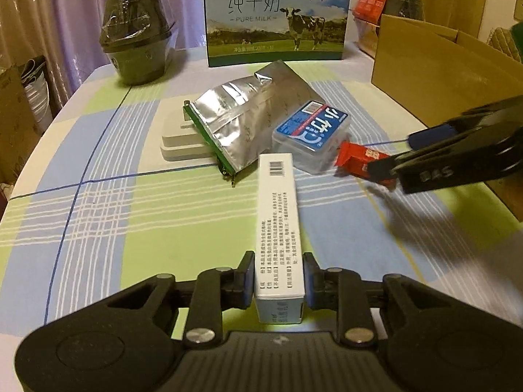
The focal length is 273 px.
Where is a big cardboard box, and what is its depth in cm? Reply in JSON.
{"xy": [442, 66], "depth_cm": 27.3}
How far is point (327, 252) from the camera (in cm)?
19.7
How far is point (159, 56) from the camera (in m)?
0.396
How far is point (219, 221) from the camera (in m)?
0.215
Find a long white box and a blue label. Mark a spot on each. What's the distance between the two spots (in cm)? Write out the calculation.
Long white box: at (277, 223), depth: about 15.8 cm
Blue label: at (310, 130), depth: about 25.9 cm
Gap in the image plane: about 8.3 cm
Depth gap = 25.9 - 15.8 = 10.1 cm
Total distance = sqrt(gap in the image plane^2 + depth gap^2) = sqrt(8.3^2 + 10.1^2) = 13.1 cm
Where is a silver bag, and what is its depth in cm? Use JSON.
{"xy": [245, 113], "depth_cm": 25.8}
